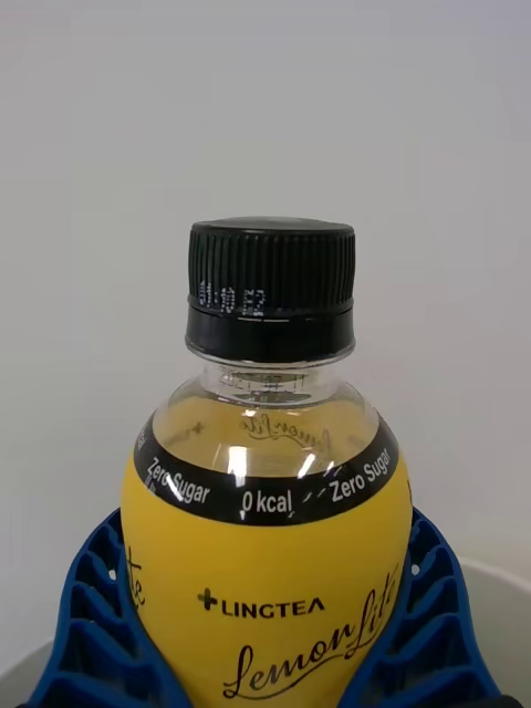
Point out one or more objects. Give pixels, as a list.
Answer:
- yellow bottle (266, 552)

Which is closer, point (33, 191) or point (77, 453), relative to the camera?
point (33, 191)

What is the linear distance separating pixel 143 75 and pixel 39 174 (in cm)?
8.8

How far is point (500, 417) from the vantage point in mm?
266

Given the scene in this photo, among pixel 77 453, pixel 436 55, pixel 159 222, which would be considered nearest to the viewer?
pixel 436 55

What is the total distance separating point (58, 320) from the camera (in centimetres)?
29.3

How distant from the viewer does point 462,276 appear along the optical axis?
0.806 ft

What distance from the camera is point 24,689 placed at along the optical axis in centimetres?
33.8

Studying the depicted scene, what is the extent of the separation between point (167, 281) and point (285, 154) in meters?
0.104

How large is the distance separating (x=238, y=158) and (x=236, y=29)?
0.211 feet

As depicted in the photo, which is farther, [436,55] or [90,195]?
[90,195]

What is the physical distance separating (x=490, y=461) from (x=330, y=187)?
198mm

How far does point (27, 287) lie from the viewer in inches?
11.44

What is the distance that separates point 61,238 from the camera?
0.278 metres

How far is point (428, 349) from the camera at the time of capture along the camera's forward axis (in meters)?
0.260

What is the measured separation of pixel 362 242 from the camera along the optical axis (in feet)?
0.823

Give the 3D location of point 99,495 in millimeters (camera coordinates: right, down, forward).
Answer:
(-127, 108, 333)

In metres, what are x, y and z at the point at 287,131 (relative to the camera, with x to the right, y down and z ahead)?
(0.013, -0.125, 0.240)
